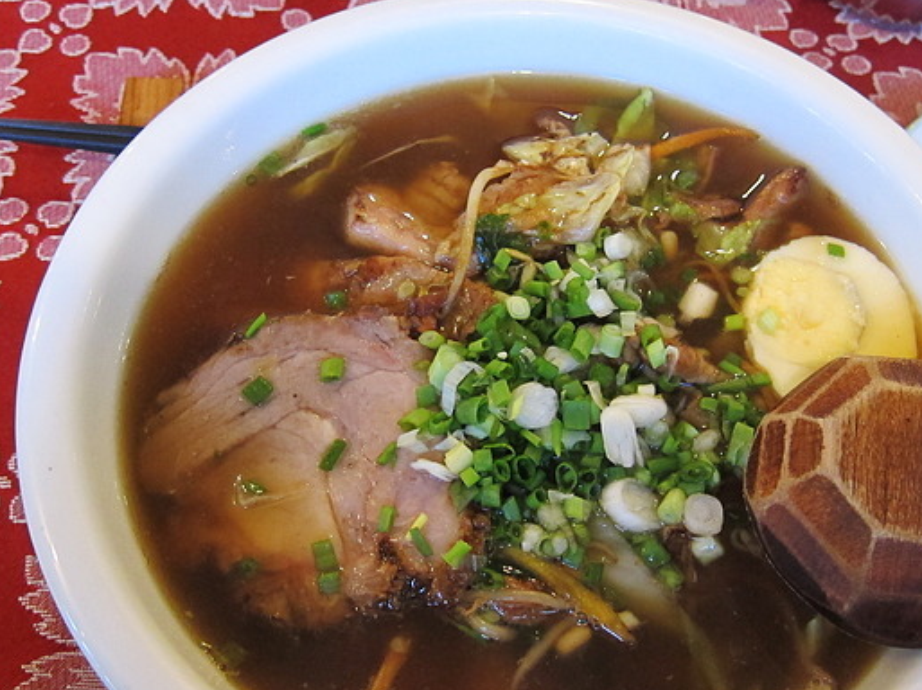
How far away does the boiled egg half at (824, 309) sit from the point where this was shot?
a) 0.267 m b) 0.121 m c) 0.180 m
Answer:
a
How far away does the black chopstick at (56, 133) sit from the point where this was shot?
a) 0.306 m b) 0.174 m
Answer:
a
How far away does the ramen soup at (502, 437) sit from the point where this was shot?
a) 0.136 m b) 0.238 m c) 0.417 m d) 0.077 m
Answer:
b
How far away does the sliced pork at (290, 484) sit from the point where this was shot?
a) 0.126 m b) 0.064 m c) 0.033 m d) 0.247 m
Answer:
d
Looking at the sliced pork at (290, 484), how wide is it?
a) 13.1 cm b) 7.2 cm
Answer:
b
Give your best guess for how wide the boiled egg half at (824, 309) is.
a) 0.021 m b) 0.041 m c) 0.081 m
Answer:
b
